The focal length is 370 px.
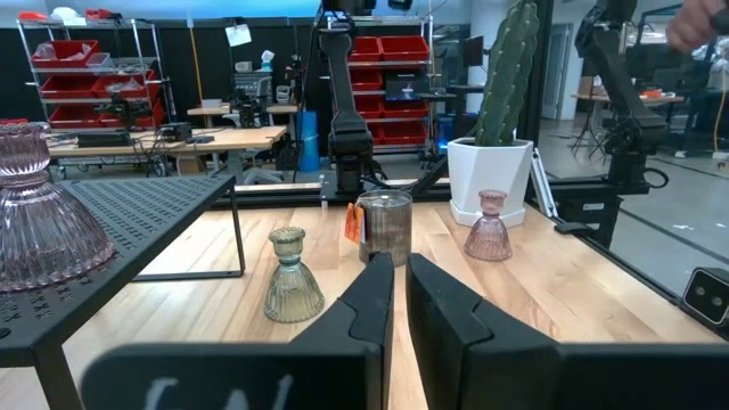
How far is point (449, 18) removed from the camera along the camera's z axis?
431.4 cm

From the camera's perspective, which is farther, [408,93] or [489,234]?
[408,93]

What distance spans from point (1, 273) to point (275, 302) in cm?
23.8

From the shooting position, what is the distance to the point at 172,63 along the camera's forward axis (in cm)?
398.5

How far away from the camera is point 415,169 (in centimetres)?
422.7

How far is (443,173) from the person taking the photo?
2.584 ft

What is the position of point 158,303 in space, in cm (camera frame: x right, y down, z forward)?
(-25.2, 11.5, 44.2)

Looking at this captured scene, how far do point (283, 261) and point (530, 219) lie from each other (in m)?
0.474

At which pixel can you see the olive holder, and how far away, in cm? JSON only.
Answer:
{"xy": [288, 273], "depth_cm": 41.2}

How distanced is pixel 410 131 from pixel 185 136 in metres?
3.222

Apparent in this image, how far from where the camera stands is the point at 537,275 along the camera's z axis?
1.584 feet

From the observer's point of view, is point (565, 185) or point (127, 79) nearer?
point (565, 185)

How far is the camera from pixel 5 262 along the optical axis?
0.693 feet

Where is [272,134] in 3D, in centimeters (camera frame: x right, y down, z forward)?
(-59.4, -46.2, 231.1)

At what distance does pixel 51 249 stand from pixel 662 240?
9.538 ft

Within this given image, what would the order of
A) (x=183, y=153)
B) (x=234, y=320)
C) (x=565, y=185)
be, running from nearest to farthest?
(x=234, y=320) → (x=565, y=185) → (x=183, y=153)

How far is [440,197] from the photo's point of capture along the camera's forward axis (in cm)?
78.9

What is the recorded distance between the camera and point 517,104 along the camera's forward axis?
1.970ft
